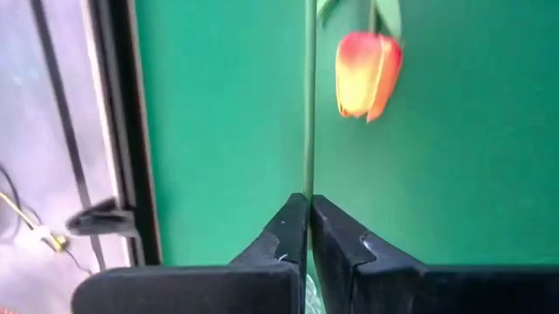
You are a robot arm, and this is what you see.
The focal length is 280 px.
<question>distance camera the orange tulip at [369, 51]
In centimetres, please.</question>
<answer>14.2 cm</answer>
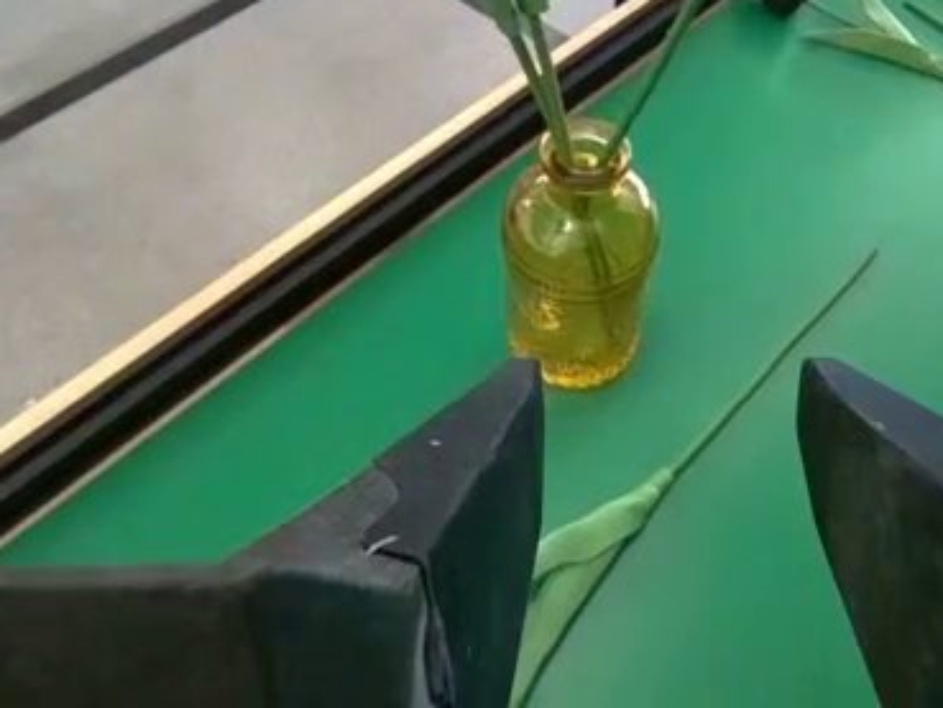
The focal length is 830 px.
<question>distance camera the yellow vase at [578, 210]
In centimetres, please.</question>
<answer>31.1 cm</answer>
